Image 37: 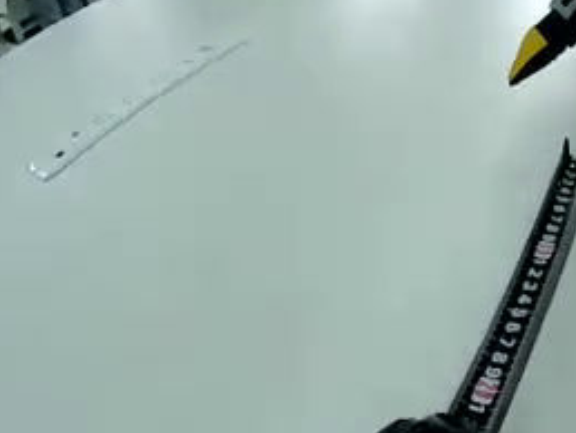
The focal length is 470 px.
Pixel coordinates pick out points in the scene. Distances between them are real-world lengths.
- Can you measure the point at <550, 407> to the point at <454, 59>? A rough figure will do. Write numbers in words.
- Fifteen inches.
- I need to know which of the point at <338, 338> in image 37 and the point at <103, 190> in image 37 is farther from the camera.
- The point at <103, 190> in image 37.
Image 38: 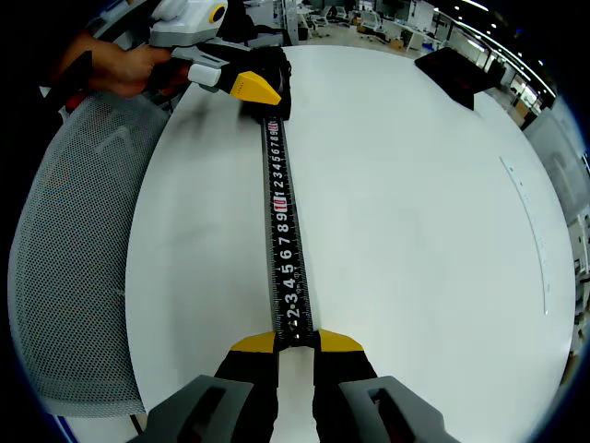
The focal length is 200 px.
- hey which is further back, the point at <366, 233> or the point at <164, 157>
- The point at <164, 157>.
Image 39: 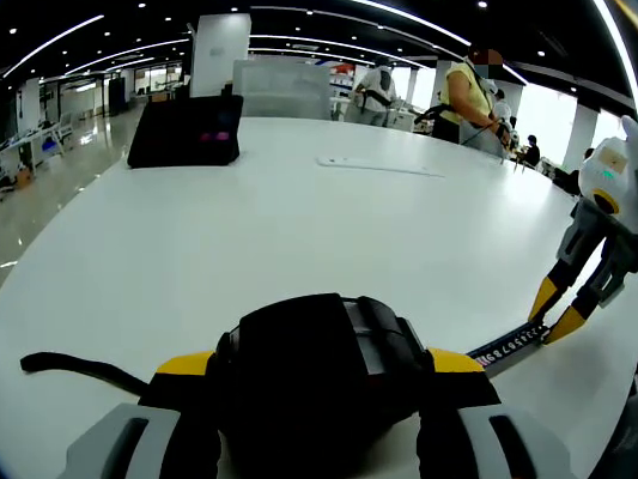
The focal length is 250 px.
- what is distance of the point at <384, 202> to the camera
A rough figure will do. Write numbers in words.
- Fourteen inches.
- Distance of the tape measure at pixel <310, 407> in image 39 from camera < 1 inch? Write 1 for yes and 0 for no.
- 0
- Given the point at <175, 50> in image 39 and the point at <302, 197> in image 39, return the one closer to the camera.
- The point at <302, 197> in image 39.
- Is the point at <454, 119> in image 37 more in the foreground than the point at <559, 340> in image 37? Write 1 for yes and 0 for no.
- 0
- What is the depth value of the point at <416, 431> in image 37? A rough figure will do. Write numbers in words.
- Five inches.
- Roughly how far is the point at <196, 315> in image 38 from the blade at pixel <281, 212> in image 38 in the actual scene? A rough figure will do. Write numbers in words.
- Four inches.
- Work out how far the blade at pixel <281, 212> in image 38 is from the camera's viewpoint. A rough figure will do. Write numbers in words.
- Five inches.
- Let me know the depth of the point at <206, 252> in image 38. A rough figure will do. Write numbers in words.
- Six inches.
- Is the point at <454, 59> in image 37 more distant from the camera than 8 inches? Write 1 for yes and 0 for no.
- 1
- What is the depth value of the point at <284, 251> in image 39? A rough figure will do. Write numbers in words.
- Nine inches.
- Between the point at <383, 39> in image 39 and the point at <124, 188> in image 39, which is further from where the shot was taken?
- The point at <383, 39> in image 39.
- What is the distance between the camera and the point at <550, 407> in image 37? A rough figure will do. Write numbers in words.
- Seven inches.
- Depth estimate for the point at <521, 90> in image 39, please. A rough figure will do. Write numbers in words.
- One hundred forty-seven inches.
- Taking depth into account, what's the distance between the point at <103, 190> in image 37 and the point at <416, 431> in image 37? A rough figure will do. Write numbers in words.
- Thirteen inches.
